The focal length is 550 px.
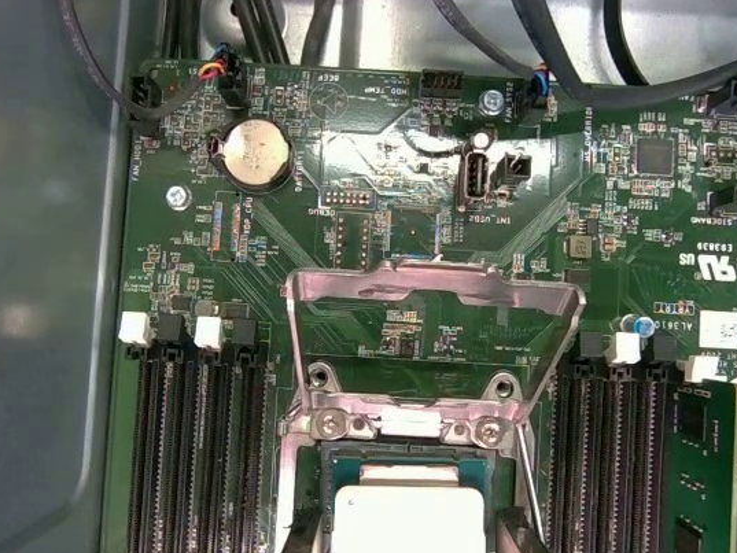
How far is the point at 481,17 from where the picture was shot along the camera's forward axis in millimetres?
188

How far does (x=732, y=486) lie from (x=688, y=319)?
0.053m

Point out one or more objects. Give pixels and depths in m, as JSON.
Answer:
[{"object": "cpu cover", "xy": [428, 283], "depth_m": 0.165}, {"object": "memory stick", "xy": [704, 487], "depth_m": 0.137}]

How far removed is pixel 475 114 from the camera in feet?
0.560

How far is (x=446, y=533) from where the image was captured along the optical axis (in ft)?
0.481

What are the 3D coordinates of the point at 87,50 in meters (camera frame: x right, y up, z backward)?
(-0.071, 0.057, -0.140)

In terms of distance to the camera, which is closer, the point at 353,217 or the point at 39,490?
the point at 39,490

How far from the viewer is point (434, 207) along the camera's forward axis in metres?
0.168

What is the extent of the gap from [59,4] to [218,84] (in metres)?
0.041

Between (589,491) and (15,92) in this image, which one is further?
(589,491)

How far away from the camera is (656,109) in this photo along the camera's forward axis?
17.0 cm

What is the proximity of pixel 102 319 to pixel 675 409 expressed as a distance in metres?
0.168

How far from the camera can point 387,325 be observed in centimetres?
16.4

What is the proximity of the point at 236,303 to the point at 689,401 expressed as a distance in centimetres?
13.2

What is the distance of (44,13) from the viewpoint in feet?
0.422

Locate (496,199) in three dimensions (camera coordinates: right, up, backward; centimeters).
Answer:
(3.9, 2.4, -16.8)

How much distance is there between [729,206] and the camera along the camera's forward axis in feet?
0.535
